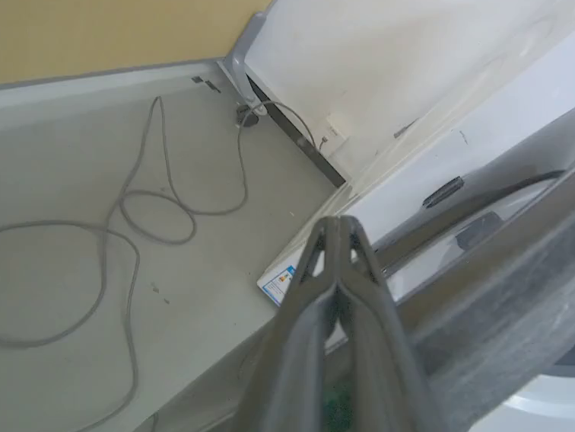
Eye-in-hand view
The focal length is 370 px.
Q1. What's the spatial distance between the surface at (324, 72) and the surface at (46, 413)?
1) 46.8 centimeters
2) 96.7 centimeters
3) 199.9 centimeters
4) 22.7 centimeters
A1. 2) 96.7 centimeters

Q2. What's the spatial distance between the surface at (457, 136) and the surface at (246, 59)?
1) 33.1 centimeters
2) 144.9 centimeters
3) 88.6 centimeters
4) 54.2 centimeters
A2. 3) 88.6 centimeters

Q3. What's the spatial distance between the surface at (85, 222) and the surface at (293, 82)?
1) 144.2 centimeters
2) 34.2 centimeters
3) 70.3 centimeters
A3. 3) 70.3 centimeters

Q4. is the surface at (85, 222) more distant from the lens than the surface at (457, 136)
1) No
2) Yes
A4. 2) Yes

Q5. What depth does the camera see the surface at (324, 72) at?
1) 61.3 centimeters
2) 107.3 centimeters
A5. 2) 107.3 centimeters

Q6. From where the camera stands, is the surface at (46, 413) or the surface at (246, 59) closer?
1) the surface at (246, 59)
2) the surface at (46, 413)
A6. 2) the surface at (46, 413)

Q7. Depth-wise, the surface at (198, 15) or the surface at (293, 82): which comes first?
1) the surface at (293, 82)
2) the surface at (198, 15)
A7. 2) the surface at (198, 15)

